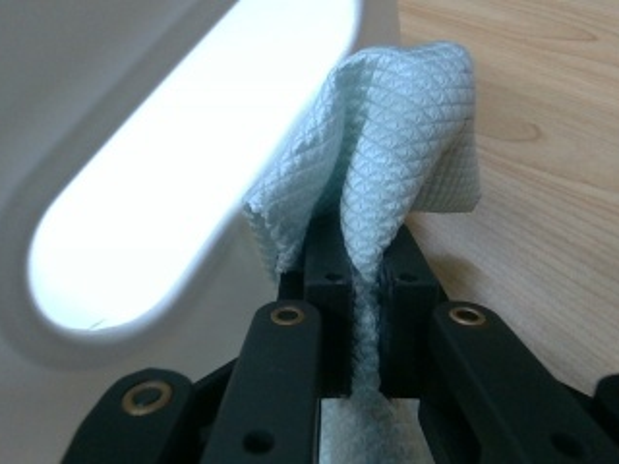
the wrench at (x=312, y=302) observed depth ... Not in frame.
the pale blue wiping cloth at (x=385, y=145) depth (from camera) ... 3.5 inches.
